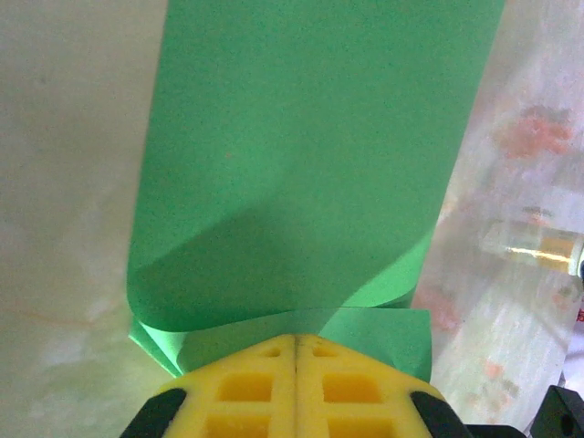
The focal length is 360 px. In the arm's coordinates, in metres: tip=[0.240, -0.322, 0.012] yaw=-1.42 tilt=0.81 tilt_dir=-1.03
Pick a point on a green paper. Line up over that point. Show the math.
Green paper: pixel (308, 119)
Spot straight below the gripper: (296, 330)
Offset right in the picture ≈ 0.001 m
Offset up in the picture ≈ 0.054 m
Picture right, in the arm's axes = (cos(yaw), sin(yaw)) = (cos(-1.42), sin(-1.42)) = (0.150, -0.989)
Picture up, in the arm's axes = (-sin(yaw), cos(yaw)) = (0.989, 0.150)
Move = offset right × picture right + offset up × picture up = 0.001 × (0.150, -0.989) + 0.054 × (0.989, 0.150) = (0.054, 0.007) m
Goal = tip + move = (0.240, -0.322) + (0.054, 0.007) = (0.294, -0.315) m
Length of the move = √(0.054² + 0.007²) = 0.054 m
Already lined up (within 0.02 m)? 0.054 ≥ 0.02, so no
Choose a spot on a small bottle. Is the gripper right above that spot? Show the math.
Small bottle: pixel (530, 244)
Spot straight below the gripper: (296, 330)
Offset right in the picture ≈ 0.215 m
Offset up in the picture ≈ -0.019 m (measured in the arm's xy plane; from this camera angle, the point appears above the landing spot)
Picture right, in the arm's axes = (cos(yaw), sin(yaw)) = (cos(-1.42), sin(-1.42)) = (0.150, -0.989)
Picture up, in the arm's axes = (-sin(yaw), cos(yaw)) = (0.989, 0.150)
Move = offset right × picture right + offset up × picture up = 0.215 × (0.150, -0.989) + (-0.019) × (0.989, 0.150) = (0.013, -0.215) m
Goal = tip + move = (0.240, -0.322) + (0.013, -0.215) = (0.253, -0.537) m
Length of the move = √(0.013² + (-0.215)²) = 0.215 m
Lined up (within 0.02 m)? 0.215 ≥ 0.02, so no
